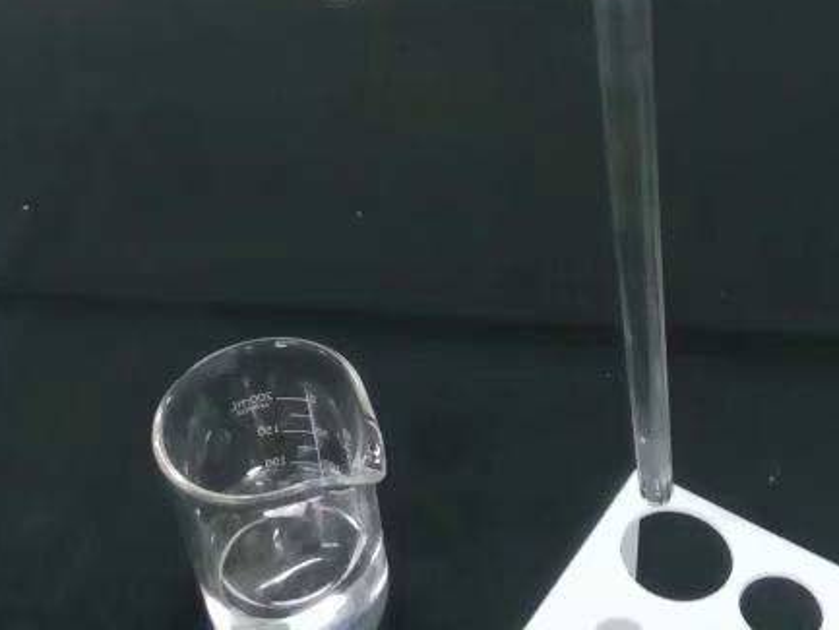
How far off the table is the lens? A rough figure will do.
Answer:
It's 15 inches up.
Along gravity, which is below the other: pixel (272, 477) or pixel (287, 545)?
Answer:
It's pixel (272, 477).
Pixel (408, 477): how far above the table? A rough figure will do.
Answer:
Its height is 0 inches.
